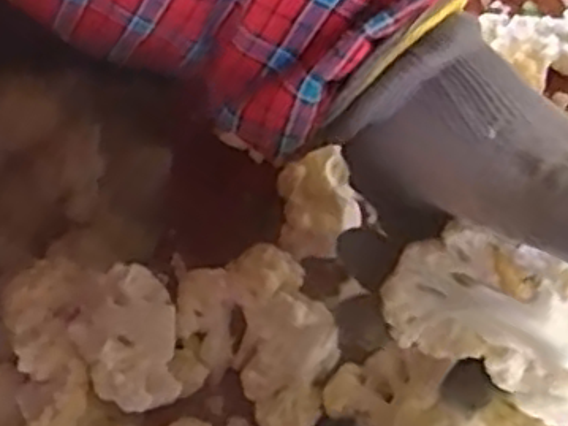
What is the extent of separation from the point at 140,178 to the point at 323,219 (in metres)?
0.13

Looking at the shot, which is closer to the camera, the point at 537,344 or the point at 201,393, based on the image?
the point at 537,344

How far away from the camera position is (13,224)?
0.47 meters

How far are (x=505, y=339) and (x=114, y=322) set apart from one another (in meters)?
0.15

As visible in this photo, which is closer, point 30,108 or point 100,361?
point 100,361

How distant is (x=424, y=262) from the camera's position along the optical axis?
290 mm

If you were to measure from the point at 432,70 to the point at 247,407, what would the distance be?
0.17m

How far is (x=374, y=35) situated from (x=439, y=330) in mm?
106

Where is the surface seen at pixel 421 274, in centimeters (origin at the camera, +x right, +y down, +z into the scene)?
(4.4, 2.0, 29.2)

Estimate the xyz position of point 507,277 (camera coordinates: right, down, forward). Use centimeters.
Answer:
(7.1, 2.1, 29.4)

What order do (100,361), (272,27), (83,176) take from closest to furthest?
(272,27) → (100,361) → (83,176)

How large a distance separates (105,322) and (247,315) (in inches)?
2.30

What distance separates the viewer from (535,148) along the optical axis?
0.865 feet

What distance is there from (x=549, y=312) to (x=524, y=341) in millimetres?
23

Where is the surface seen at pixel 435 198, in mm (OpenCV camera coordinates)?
(48, -5, 286)

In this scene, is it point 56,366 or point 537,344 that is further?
point 56,366

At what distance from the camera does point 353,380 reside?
1.205 feet

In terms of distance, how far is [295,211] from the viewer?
1.242 feet

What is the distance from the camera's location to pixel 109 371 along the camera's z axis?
1.140 feet

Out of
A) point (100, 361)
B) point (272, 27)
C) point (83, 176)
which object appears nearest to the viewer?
point (272, 27)

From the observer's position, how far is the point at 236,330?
0.37 m

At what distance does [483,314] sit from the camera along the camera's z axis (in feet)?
0.95

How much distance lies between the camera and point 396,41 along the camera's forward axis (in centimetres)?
27.3
